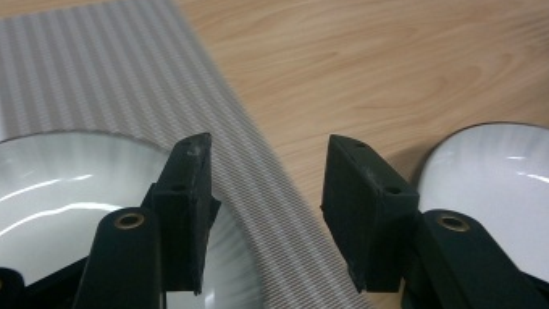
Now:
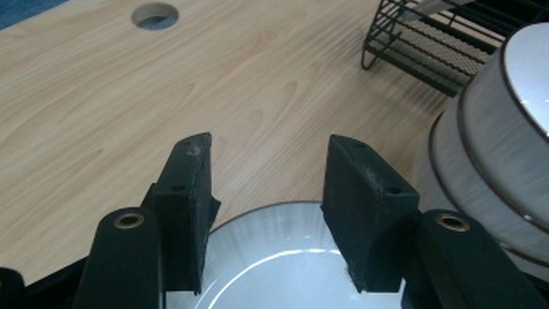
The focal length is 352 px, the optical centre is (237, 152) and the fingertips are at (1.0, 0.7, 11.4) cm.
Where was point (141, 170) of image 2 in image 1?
[370, 79]
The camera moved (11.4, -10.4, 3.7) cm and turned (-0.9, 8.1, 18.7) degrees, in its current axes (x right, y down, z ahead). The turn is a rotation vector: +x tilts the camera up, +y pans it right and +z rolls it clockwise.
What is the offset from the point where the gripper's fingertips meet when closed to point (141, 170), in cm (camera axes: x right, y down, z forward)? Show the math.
In image 1: (370, 79)
Lens distortion: small
Corrected for the turn = (370, 79) rotated by (0.9, -8.1, -18.7) degrees = (287, 46)
Shift in x = 287 - 141 = 146 px
Pixels from centre = 287 - 237 = 50 px
Depth = (focal length * move right - pixels from centre * move ahead) / shift = (352 * 11.4 - 50 * 3.7) / 146 = (4012.8 - 185) / 146 = 3827.8 / 146 = 26.2 cm
Right of the camera = (x - centre x) * depth / focal length = (141 - 237) * 26.2 / 352 = -7.1 cm
Down from the camera = (y - centre y) * depth / focal length = (170 - 152) * 26.2 / 352 = 1.3 cm
From the fingertips = (right, down, depth) - fingertips = (-7.1, 1.3, 26.2) - (1.0, 0.7, 11.4) = (-8.1, 0.6, 14.8) cm
Between the fingers? no
